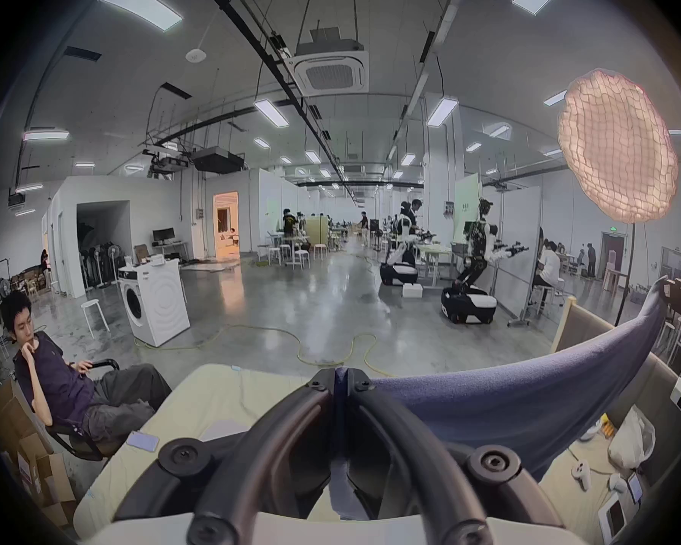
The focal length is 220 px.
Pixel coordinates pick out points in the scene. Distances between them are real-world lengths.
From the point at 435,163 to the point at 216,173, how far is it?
6614 mm

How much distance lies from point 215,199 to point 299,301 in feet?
17.483

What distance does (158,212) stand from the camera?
15.277 ft

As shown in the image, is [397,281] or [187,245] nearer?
[397,281]

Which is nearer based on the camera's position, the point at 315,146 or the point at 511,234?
the point at 511,234

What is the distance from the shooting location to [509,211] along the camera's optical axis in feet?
7.914

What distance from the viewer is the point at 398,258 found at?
12.523 ft

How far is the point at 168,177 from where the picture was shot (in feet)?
15.754

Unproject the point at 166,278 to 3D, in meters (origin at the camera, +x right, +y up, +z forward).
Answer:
(-1.787, -0.045, 1.742)

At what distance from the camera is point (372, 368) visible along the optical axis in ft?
5.277

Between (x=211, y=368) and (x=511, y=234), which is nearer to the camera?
(x=211, y=368)

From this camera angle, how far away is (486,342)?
1.828 meters

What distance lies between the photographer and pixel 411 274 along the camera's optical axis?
11.765 ft

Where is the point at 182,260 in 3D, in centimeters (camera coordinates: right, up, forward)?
(-492.3, 43.2, 558.5)

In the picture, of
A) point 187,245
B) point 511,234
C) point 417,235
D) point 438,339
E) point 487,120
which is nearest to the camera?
point 438,339

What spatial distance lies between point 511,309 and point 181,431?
11.412ft

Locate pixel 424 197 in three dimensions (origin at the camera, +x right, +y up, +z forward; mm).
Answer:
(2253, 2038, 5335)

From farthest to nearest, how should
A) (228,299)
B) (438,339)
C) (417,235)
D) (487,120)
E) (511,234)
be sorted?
(487,120) > (417,235) > (228,299) > (511,234) > (438,339)

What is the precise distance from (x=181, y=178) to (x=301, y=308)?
20.262 ft

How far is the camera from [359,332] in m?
2.222

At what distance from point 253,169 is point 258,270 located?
10.989ft

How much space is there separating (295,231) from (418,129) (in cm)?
471.2

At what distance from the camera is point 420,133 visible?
5.107 m
